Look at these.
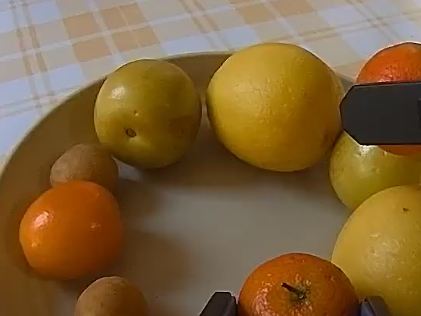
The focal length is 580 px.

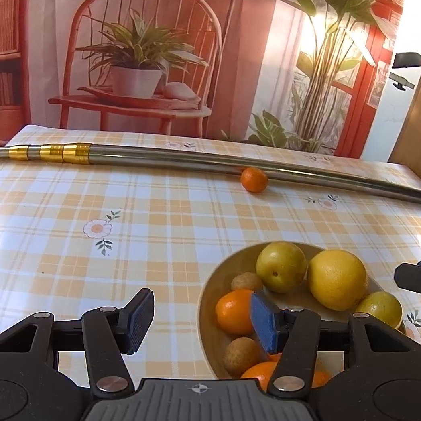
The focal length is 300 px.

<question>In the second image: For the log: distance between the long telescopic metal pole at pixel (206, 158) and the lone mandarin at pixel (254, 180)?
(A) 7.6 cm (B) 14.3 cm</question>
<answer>A</answer>
